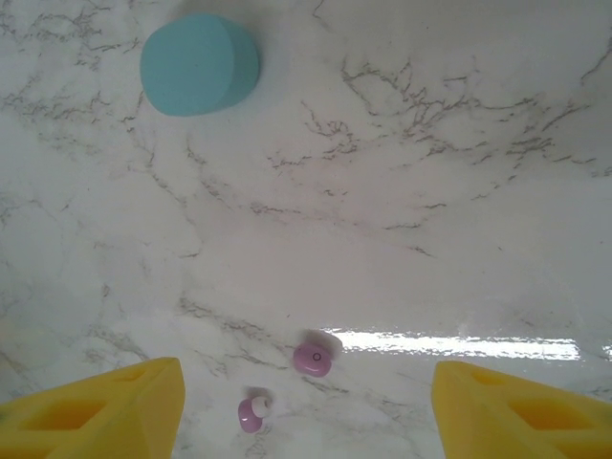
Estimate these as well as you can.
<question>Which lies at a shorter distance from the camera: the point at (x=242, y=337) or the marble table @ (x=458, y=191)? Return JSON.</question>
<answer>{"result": "marble table @ (x=458, y=191)"}</answer>
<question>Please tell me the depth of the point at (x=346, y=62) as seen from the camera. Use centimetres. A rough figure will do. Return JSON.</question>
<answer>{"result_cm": 16}</answer>
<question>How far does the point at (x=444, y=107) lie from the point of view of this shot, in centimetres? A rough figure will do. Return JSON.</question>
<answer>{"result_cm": 15}</answer>
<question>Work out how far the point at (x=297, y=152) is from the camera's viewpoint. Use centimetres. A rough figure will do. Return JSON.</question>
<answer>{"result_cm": 18}</answer>
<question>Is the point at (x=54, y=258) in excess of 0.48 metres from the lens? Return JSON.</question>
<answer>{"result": false}</answer>
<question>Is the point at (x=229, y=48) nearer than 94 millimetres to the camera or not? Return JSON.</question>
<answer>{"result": false}</answer>
